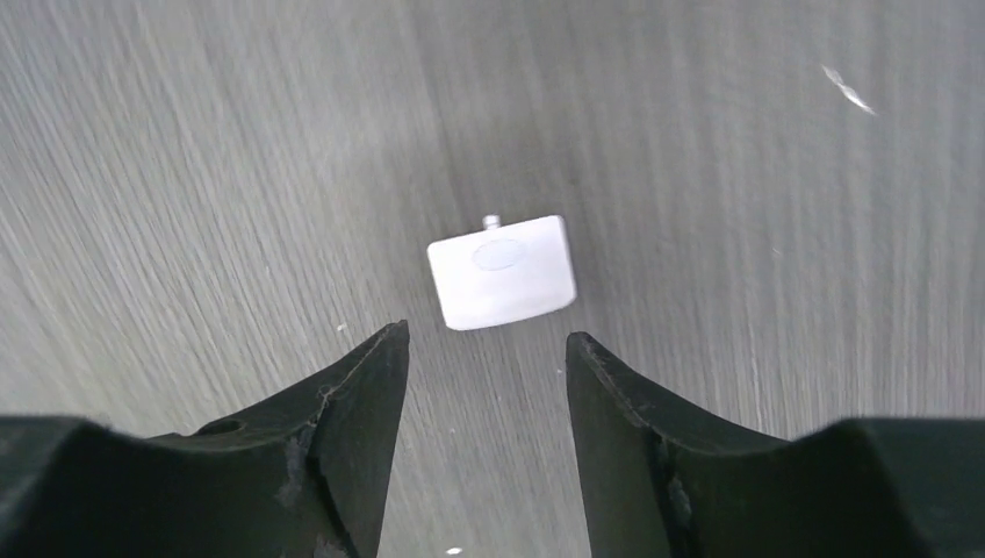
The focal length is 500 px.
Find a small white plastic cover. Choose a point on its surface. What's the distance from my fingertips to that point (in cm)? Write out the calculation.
Where the fingertips would meet: at (484, 337), depth ≈ 14.9 cm
Small white plastic cover: at (501, 267), depth ≈ 18.5 cm
Forward = object depth - fingertip depth = 18.5 - 14.9 = 3.6 cm
Right of the fingertips ≈ 0.5 cm
Down from the fingertips ≈ -2.2 cm
Total distance = sqrt(forward^2 + right^2 + down^2) = sqrt(3.6^2 + 0.5^2 + (-2.2)^2) = 4.2 cm
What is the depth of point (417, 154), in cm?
17.2
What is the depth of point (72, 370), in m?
0.183
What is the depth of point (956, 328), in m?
0.211
